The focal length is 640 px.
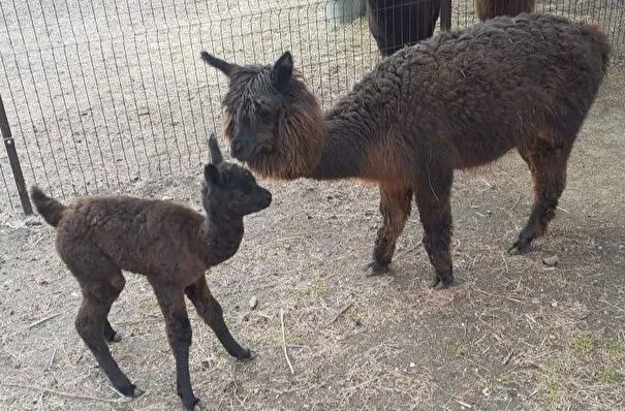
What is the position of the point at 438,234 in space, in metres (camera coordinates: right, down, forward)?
(0.74, 0.17, 3.79)

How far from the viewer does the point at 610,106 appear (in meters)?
6.27

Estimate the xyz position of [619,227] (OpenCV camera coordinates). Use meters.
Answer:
(2.13, 0.15, 4.46)

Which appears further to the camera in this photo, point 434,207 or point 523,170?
point 523,170

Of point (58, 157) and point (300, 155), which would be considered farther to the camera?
point (58, 157)

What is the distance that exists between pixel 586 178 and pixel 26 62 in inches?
276

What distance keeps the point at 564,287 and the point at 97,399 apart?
2772mm

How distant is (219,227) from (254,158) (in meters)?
0.46

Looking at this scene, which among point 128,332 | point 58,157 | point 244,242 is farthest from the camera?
point 58,157

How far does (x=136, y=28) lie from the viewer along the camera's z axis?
9422mm

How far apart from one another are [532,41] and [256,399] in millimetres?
2543

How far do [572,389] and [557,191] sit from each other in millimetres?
1473

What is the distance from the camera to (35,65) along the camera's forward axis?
8.32 metres

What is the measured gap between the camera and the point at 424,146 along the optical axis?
3533 millimetres

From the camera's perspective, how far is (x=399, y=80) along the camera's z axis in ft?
11.8

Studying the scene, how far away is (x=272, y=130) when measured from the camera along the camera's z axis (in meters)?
3.23

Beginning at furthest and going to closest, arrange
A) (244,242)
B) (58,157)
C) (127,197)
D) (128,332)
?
(58,157) > (244,242) > (128,332) > (127,197)

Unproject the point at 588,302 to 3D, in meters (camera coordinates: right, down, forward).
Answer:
(1.62, 0.57, 3.79)

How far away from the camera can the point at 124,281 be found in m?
3.26

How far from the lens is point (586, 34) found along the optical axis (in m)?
3.91

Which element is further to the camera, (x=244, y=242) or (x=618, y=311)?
(x=244, y=242)

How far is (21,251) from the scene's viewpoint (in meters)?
4.71

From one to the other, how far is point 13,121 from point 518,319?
18.1 feet
